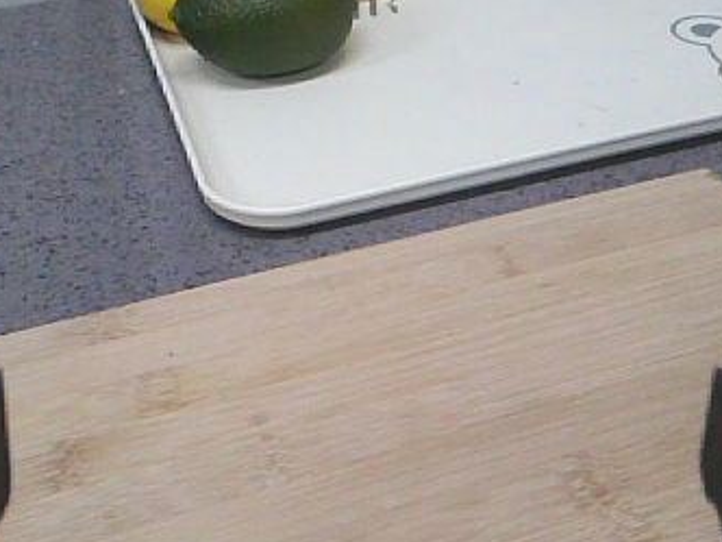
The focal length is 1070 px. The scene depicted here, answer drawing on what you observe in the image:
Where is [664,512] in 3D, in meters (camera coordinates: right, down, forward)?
(0.077, 0.061, 0.282)

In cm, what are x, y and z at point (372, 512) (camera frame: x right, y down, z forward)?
(0.3, 6.1, 28.4)

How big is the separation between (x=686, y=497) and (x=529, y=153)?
6.73 inches

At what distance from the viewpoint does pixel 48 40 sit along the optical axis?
0.545m

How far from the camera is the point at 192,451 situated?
0.301 m

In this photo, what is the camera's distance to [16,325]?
0.367 meters

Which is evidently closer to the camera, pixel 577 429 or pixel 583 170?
pixel 577 429

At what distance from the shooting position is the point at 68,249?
0.400 m

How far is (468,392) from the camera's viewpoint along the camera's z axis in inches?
12.45

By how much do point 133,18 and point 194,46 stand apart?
0.109 m

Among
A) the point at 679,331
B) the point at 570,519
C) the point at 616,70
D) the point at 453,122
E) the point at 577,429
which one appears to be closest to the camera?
the point at 570,519

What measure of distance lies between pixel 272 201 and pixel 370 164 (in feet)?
0.149

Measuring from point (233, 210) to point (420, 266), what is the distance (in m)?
0.078

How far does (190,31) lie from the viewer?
18.22 inches

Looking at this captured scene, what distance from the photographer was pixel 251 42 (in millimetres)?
457

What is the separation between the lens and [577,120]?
46.1 cm

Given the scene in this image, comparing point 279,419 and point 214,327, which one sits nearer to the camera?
point 279,419

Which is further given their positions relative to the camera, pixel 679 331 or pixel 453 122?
pixel 453 122

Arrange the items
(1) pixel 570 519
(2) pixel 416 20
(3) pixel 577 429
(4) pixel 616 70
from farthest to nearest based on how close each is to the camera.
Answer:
(2) pixel 416 20 > (4) pixel 616 70 > (3) pixel 577 429 > (1) pixel 570 519

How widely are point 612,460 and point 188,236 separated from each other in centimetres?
18.2

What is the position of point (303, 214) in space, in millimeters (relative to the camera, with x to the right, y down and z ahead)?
(-21, -21, 396)

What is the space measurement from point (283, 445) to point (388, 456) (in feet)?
0.095

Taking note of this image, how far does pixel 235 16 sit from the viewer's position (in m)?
0.451
